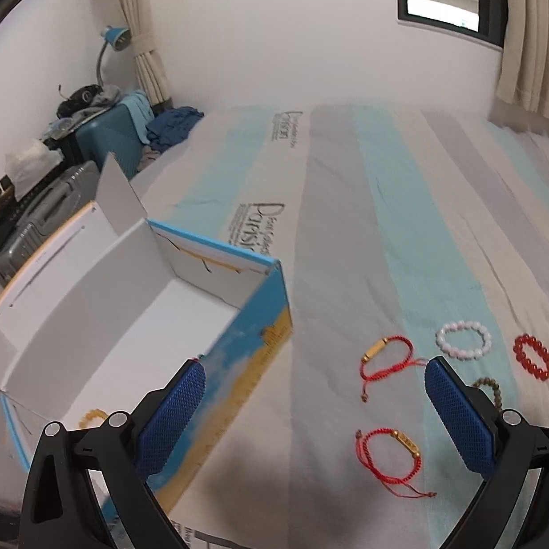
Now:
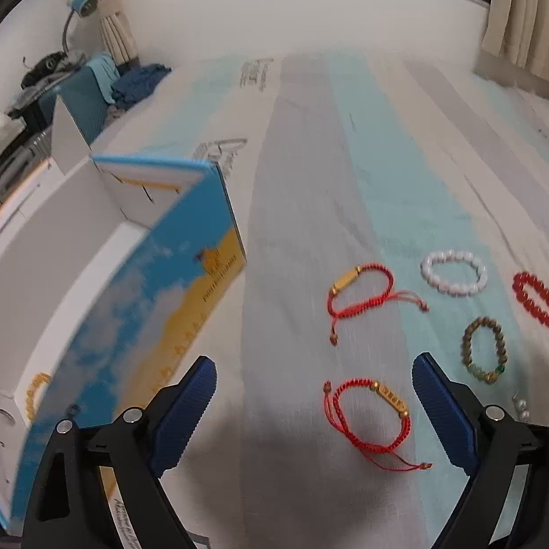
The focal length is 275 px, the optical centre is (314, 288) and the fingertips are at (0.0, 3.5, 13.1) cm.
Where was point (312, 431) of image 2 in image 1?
[346, 467]
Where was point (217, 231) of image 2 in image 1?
[275, 311]
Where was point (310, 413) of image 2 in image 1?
[345, 454]
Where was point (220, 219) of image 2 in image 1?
[278, 302]
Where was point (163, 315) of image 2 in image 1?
[233, 378]
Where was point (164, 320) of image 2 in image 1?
[233, 382]
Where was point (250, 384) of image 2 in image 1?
[297, 430]
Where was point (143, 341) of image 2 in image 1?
[217, 398]
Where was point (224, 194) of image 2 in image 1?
[282, 282]
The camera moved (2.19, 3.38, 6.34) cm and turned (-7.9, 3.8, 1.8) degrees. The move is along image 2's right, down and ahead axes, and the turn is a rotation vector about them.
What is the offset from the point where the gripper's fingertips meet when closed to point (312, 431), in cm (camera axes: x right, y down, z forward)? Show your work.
In image 1: (346, 467)
Lens distortion: too large to triangulate
Estimated depth: about 19.2 cm
Right of the camera: about -0.1 cm
Down from the camera: about 11.1 cm
From the fingertips = (right, down, depth) - fingertips = (-0.1, 11.1, 19.2) - (0.0, 3.5, 13.1) = (-0.1, 7.6, 6.1) cm
Is that point where the fingertips would close? no
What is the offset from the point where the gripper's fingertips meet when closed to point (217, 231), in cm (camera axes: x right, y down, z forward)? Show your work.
In image 1: (275, 311)
Lens distortion: too large to triangulate
Estimated depth: about 21.1 cm
Right of the camera: about -7.9 cm
Down from the camera: about -4.7 cm
From the fingertips = (right, down, depth) - fingertips = (-7.9, -4.7, 21.1) - (0.0, 3.5, 13.1) = (-7.9, -8.2, 8.0) cm
Is that point where the fingertips would close? no
